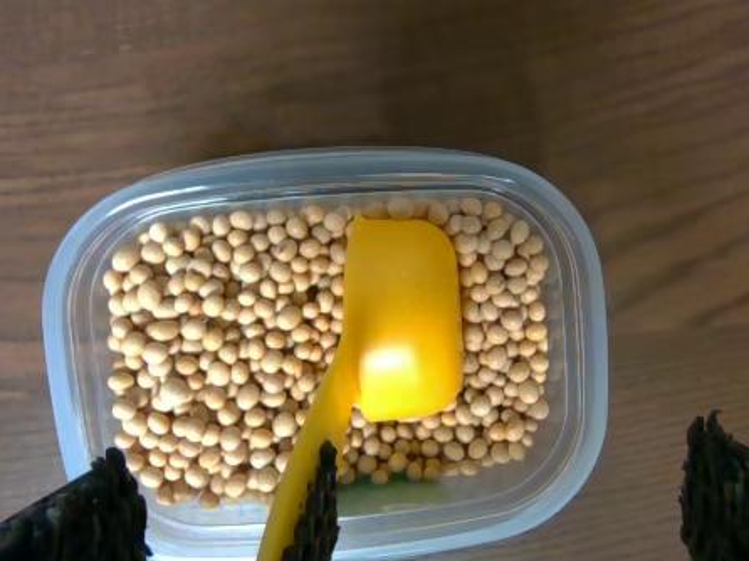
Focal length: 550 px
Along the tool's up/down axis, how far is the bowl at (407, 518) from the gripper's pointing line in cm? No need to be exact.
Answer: down 6 cm
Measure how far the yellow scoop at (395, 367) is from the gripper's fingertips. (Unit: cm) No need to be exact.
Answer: 6 cm
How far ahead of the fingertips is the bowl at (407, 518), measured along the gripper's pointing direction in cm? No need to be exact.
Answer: 5 cm
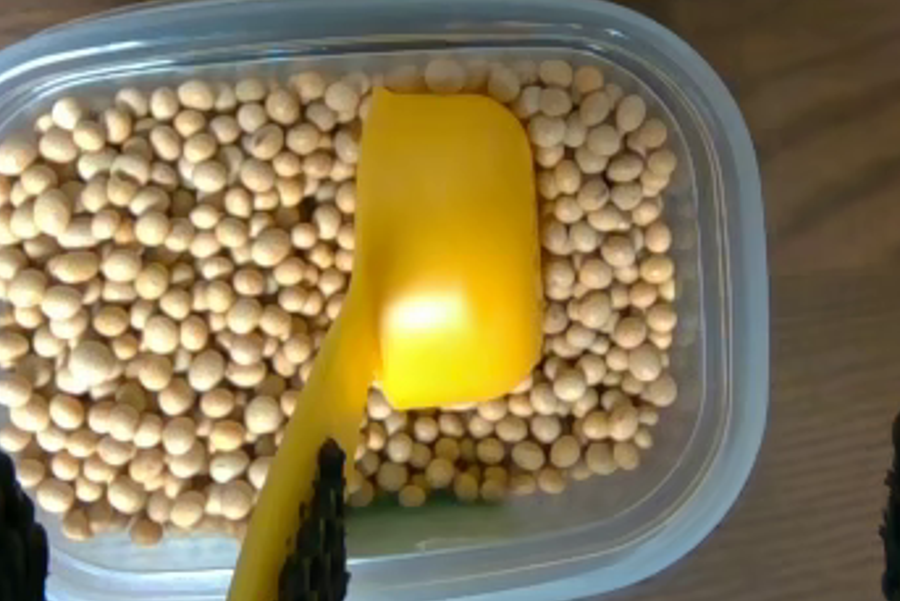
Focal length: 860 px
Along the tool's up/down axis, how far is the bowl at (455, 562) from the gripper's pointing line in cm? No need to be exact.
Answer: down 6 cm
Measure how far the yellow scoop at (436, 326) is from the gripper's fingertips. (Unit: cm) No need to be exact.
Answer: 6 cm
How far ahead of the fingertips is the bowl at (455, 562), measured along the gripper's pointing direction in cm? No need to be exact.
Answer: 5 cm
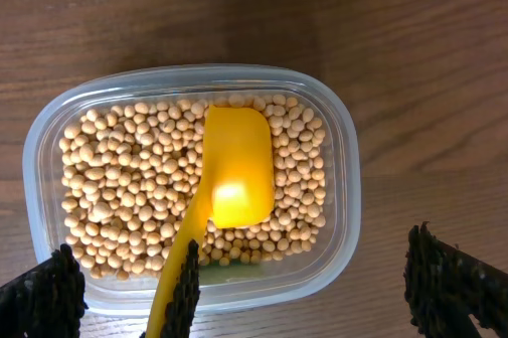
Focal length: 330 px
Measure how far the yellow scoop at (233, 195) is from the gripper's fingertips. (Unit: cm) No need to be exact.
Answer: 6 cm
